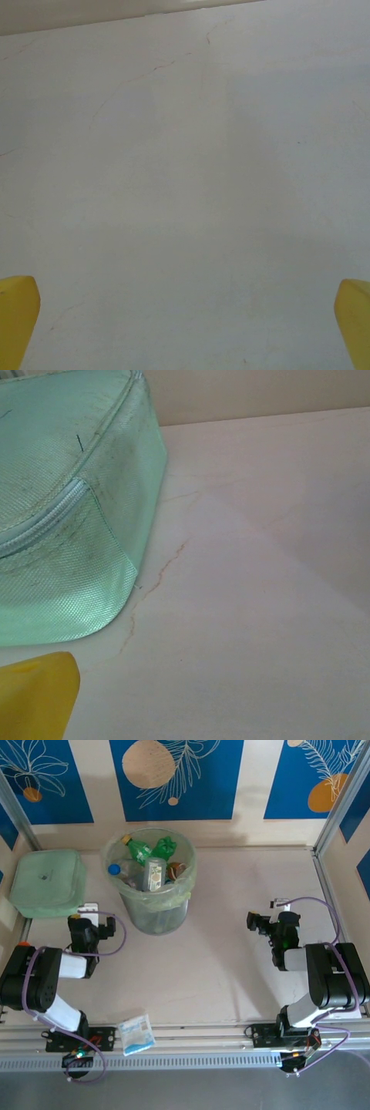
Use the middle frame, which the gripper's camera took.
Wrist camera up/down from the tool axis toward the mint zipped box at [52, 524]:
up
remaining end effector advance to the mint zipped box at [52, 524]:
6.4 centimetres
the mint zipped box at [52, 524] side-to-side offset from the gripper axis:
8.2 centimetres left
